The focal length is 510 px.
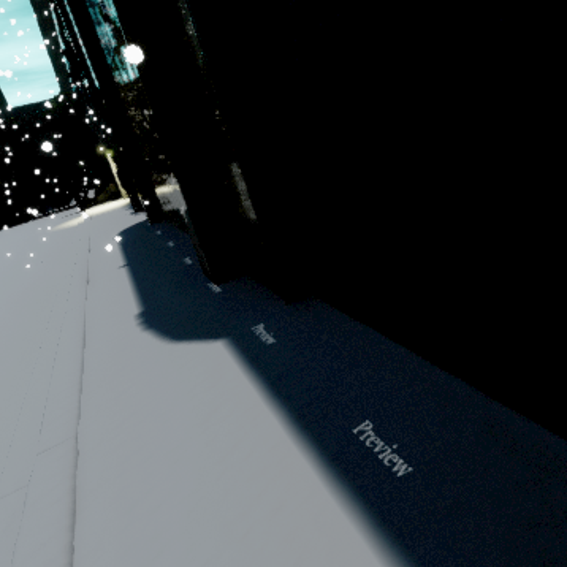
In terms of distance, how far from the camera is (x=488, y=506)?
271 cm

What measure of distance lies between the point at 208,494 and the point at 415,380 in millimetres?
1654

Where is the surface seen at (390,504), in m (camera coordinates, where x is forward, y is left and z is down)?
(2.99, -0.62, 1.22)

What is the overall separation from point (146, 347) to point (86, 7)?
13.4m

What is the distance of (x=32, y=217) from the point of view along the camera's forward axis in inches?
1704

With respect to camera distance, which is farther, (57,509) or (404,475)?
(57,509)

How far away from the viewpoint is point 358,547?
2.81 m

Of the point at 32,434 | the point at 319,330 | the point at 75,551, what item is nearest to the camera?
the point at 75,551

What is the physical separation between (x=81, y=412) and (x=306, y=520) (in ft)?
10.5

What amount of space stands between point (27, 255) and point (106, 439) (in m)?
18.8

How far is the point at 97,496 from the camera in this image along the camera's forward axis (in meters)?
4.09

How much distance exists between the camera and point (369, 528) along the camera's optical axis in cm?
290

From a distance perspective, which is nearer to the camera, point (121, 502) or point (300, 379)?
point (121, 502)

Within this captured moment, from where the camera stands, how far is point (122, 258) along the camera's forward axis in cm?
1294

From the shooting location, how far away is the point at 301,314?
5.95 meters

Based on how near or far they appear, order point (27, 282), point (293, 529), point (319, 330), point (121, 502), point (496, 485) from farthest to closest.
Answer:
point (27, 282) → point (319, 330) → point (121, 502) → point (293, 529) → point (496, 485)

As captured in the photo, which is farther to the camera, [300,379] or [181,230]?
[181,230]

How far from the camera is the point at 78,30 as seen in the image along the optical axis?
50.9 ft

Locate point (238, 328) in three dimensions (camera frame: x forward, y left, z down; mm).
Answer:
(6205, 483, 489)

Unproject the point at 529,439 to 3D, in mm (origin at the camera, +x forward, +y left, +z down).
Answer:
(3003, -1482, 921)

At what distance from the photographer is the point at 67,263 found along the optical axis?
1609 centimetres

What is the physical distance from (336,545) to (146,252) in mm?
10733

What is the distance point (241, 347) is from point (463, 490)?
3167 millimetres
